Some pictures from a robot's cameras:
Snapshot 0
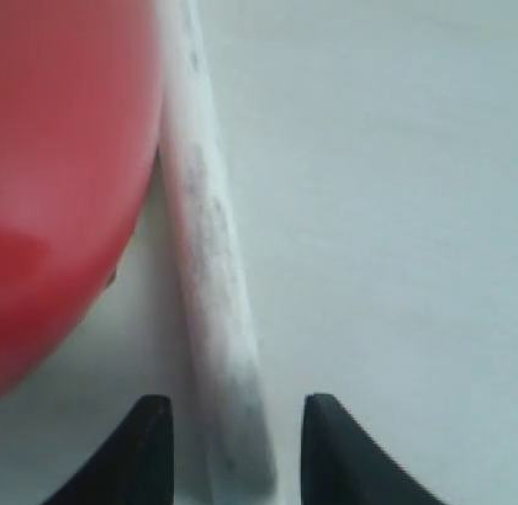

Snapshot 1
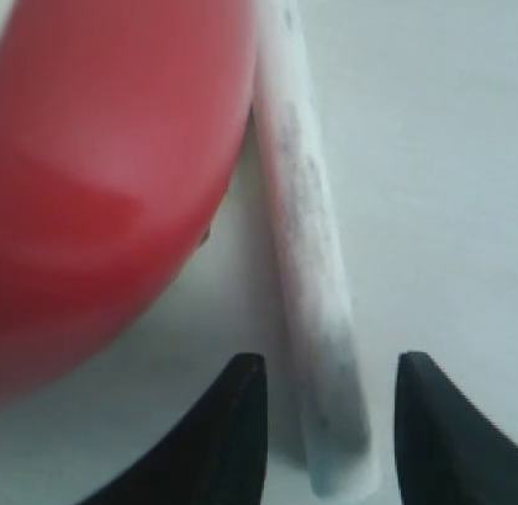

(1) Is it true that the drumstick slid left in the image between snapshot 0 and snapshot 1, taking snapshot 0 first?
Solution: No
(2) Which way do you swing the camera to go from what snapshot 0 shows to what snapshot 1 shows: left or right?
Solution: Left
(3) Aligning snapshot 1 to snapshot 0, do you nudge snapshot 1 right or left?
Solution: Left
